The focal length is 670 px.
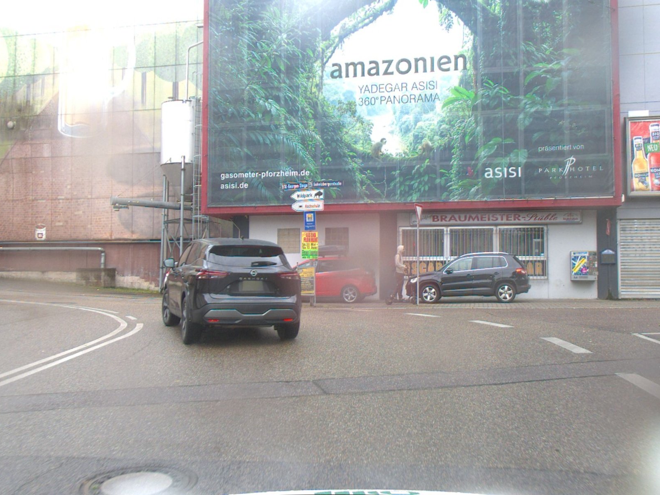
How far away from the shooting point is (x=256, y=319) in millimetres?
9681

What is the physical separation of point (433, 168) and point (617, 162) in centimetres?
650

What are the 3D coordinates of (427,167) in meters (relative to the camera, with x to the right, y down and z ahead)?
(3.71, -2.89, 25.13)

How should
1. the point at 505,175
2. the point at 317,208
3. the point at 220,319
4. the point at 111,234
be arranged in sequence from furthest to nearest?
the point at 111,234 → the point at 505,175 → the point at 317,208 → the point at 220,319

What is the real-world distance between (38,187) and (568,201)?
1155 inches

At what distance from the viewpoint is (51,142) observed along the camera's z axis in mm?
38176

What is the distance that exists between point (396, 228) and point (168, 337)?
53.6ft

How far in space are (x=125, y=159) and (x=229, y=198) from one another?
524 inches

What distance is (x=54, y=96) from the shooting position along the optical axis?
38.5 m

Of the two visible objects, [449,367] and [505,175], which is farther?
[505,175]

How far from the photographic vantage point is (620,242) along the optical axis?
24.7m

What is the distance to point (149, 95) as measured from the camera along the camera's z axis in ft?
122

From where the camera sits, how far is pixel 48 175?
126ft

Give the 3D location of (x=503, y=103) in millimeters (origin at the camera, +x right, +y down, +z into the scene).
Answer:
(6427, -5083, 24654)

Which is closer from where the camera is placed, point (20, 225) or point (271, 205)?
point (271, 205)

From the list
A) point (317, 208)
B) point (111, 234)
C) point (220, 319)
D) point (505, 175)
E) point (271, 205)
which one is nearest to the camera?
point (220, 319)

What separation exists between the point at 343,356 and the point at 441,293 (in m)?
14.7

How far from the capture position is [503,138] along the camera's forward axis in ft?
80.6

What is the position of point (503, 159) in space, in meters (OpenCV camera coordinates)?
(6.41, -3.12, 24.62)

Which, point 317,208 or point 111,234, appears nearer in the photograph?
point 317,208

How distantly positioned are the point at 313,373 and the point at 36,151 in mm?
35422

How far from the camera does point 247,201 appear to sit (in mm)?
26664

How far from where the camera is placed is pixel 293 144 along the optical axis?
1037 inches
